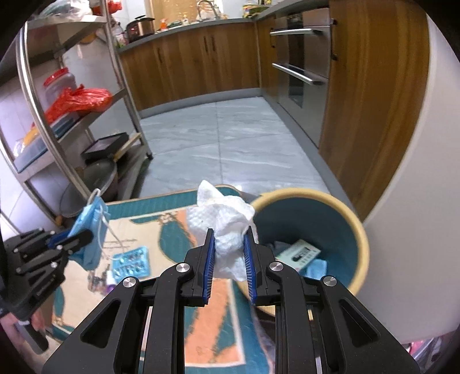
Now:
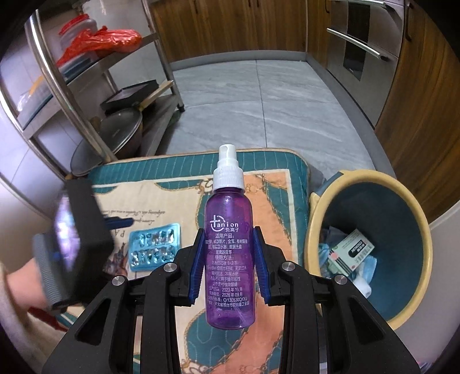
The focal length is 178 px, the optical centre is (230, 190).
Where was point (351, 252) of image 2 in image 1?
[294, 258]
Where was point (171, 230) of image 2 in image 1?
[141, 251]
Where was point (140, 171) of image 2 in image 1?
[117, 211]
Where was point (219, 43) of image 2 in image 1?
[182, 89]
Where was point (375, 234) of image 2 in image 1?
[319, 240]
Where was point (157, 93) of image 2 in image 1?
[128, 145]
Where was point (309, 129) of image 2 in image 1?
[260, 162]
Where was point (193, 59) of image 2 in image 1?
[160, 106]
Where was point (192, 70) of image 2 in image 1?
[159, 117]
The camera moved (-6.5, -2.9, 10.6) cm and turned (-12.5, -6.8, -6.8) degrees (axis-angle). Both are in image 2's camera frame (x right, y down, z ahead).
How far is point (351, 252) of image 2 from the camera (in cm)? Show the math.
Same point in image 1: (294, 258)
Lens distortion: too large to triangulate
Depth ≈ 29.2 cm
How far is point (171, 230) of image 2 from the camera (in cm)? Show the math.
Same point in image 1: (141, 251)
Lens distortion: too large to triangulate
Depth ≈ 25.3 cm
